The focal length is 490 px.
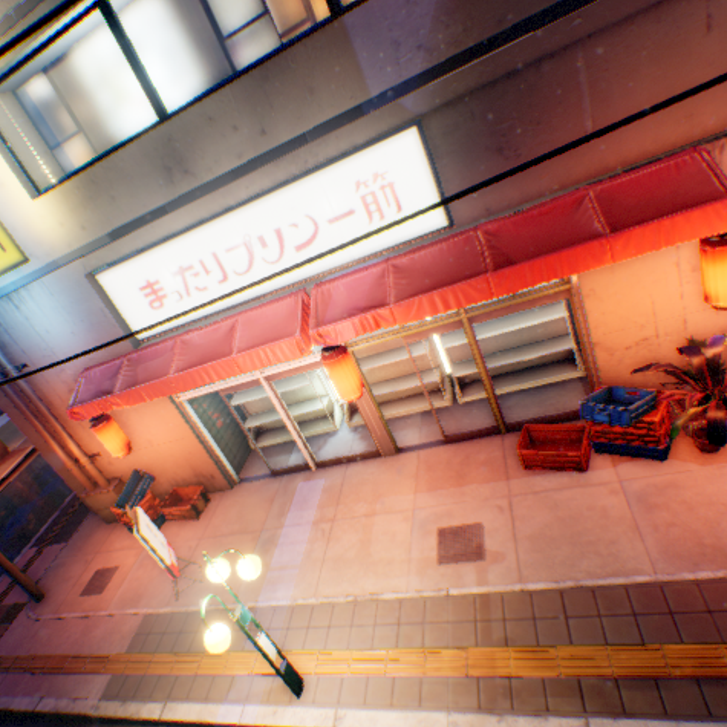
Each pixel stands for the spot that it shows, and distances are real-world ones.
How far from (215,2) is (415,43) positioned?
10.3 feet

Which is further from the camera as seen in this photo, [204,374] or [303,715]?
[204,374]

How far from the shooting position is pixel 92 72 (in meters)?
7.47

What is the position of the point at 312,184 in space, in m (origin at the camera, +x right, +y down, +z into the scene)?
(-0.77, -2.62, 7.17)

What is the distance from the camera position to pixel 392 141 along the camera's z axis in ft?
22.2

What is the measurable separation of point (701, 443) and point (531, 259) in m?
3.51

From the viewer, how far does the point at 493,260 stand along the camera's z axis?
21.2ft

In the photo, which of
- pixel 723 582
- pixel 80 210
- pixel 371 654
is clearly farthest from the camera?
pixel 80 210

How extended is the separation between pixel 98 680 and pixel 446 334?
8.62 m

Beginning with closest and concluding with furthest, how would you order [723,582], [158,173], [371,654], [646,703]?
[646,703] → [723,582] → [371,654] → [158,173]

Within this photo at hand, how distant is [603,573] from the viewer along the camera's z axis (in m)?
6.24

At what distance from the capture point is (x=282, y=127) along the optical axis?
6.61 metres

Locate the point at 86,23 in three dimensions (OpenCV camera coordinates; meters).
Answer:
(-3.99, -4.86, 6.70)

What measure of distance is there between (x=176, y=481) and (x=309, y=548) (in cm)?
423

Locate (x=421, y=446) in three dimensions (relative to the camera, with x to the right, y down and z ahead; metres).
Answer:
(1.06, 1.58, 9.49)

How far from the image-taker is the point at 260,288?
818cm

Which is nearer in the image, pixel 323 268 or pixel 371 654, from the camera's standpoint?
pixel 371 654

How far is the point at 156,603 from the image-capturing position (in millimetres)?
8490

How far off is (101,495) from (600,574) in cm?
1010

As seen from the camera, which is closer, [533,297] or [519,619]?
[519,619]

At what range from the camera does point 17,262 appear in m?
7.99

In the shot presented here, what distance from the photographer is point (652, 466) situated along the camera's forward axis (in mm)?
7304

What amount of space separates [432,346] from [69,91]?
7854 millimetres
